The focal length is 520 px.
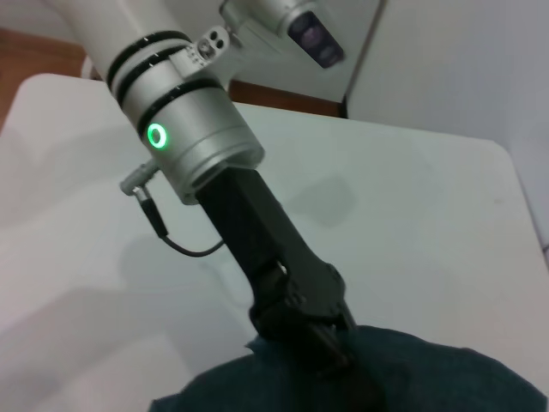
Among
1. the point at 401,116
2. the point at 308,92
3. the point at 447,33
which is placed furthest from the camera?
the point at 308,92

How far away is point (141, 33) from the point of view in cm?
32.0

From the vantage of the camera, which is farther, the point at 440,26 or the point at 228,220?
the point at 440,26

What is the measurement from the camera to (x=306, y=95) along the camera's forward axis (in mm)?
1678

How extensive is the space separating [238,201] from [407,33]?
873mm

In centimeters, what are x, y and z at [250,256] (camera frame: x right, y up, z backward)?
(-1.8, -2.8, -30.0)

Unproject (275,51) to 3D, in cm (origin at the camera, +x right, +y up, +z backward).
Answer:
(-0.3, 10.3, -34.2)

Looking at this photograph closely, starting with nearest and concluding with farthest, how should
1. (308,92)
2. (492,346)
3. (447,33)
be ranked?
(492,346), (447,33), (308,92)

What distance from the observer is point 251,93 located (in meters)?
1.64

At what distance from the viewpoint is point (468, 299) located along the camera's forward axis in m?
0.54

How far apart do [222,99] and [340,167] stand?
304 millimetres

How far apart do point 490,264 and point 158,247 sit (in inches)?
13.74

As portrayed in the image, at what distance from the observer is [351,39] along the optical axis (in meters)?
1.40

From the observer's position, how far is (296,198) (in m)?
0.58

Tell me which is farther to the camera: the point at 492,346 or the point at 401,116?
the point at 401,116

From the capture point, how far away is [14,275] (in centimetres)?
46.5

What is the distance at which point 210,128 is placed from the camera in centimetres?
31.5

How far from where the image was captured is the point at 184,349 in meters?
0.46

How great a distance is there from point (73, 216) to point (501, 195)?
47.4 cm

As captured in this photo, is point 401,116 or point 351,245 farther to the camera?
point 401,116

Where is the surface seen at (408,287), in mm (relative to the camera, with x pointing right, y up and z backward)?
(132, -83, -537)

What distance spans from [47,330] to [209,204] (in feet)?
0.75

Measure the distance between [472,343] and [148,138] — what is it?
0.38m
